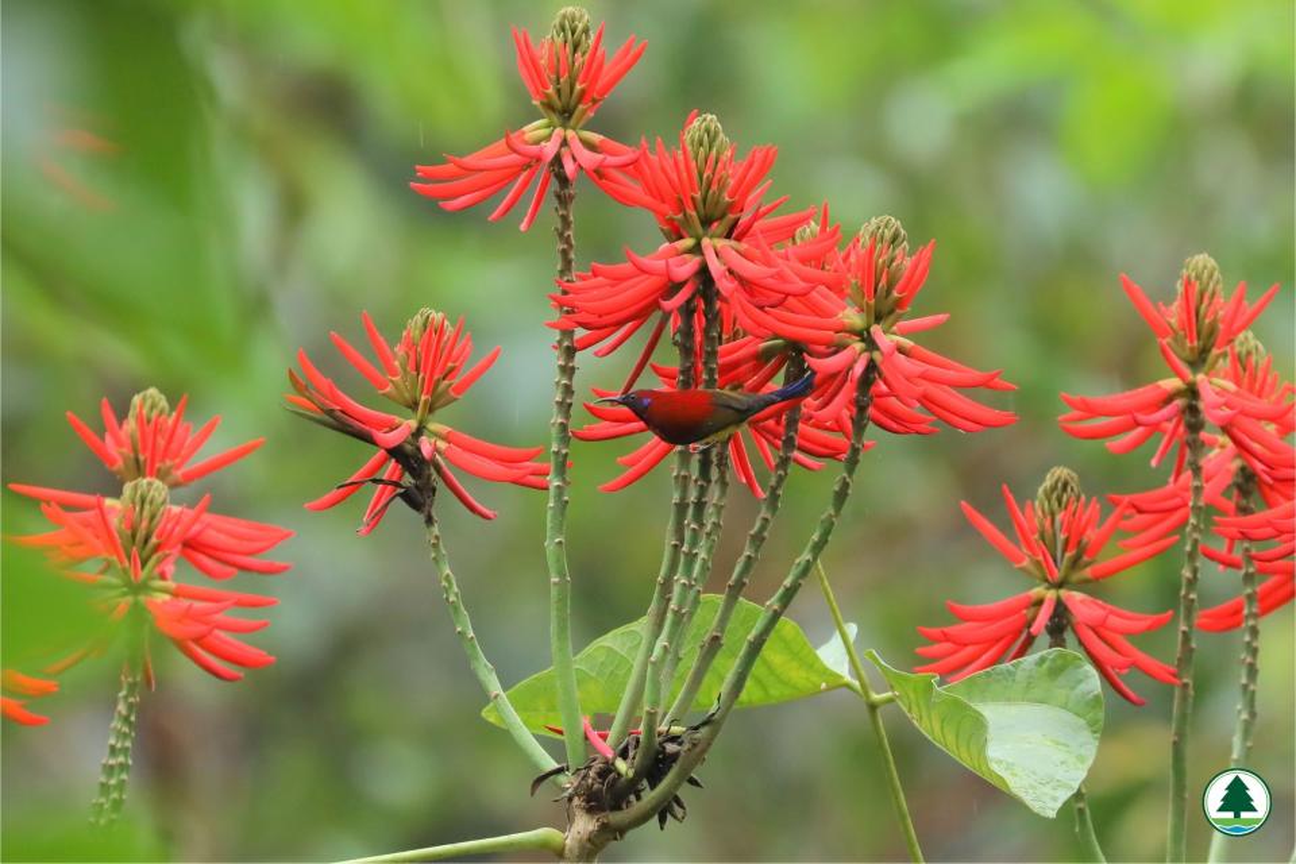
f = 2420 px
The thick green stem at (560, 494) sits 1.3 m from the camera.
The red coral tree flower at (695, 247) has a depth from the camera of 1.3 m.
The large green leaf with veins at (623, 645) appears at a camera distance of 1.4 m.
